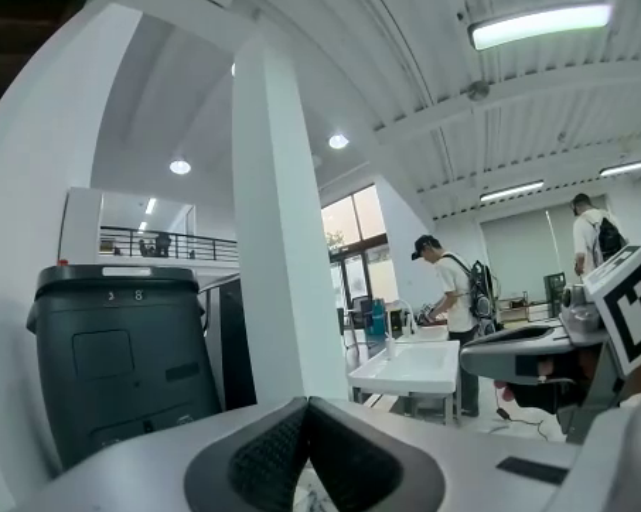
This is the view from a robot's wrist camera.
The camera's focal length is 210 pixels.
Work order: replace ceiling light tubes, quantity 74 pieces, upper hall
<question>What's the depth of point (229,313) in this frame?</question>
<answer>0.90 metres</answer>
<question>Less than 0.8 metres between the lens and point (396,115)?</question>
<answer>no</answer>
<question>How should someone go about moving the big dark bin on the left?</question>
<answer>Hold it firmly by the rim or a handle and keep it upright so that it doesn't tip over.</answer>
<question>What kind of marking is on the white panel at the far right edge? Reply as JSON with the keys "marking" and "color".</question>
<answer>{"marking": "blocky square pattern", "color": "black"}</answer>
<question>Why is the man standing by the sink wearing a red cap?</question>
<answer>His cap is black, not red.</answer>
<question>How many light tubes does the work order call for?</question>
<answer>74 pieces</answer>
